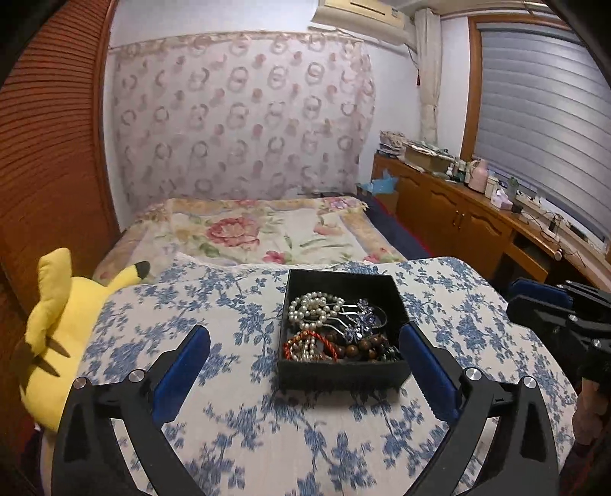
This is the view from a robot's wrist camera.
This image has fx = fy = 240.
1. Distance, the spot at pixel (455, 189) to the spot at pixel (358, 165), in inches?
41 inches.
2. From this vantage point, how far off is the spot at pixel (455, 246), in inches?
53 inches.
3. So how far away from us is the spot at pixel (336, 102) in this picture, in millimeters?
1701 millimeters.
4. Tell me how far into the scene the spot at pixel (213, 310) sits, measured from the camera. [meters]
0.29 meters.
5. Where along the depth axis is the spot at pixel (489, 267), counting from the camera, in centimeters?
108 centimeters.
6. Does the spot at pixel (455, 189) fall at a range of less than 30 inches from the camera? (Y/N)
N.
